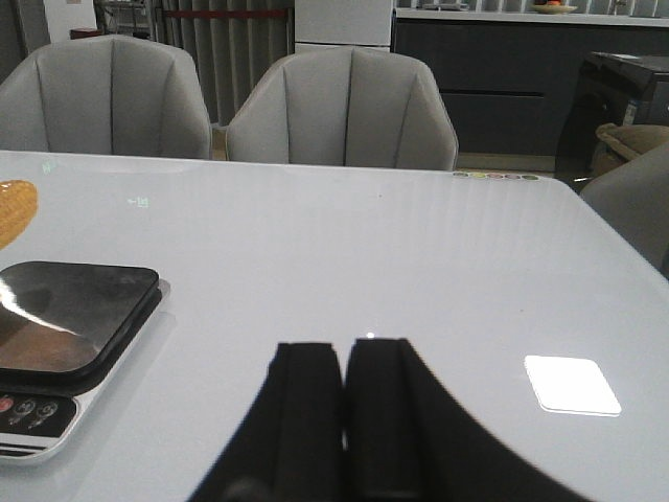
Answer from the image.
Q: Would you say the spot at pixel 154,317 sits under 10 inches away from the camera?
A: No.
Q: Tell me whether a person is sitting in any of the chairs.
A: No, nobody is sitting in the chairs.
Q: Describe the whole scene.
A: A mostly bare white table fills much of the view, with a device with a dark, shiny top and round buttons at the left and a small white square at the right. Grey padded chairs stand around the table, with dark cabinets and a light countertop in the background. Dark gripper fingers reach in from the bottom edge.
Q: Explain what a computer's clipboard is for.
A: It temporarily holds copied or cut content so that it can be pasted somewhere else.
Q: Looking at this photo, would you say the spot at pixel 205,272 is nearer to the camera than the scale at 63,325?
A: No.
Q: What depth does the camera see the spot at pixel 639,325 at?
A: 18.4 inches.
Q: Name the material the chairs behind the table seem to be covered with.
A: Grey fabric or soft upholstery
